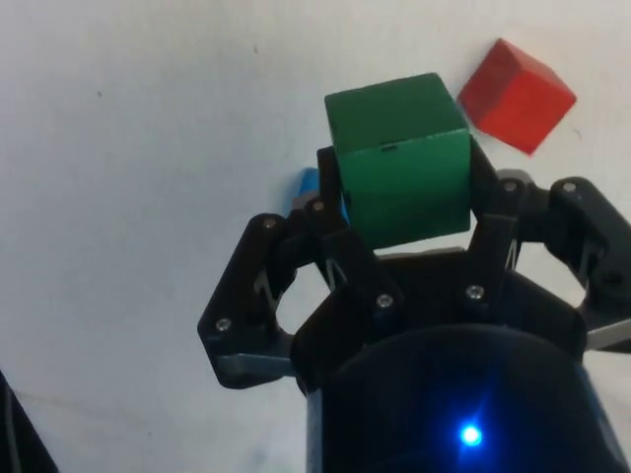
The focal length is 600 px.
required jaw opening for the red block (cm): 6.8
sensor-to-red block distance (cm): 39.4
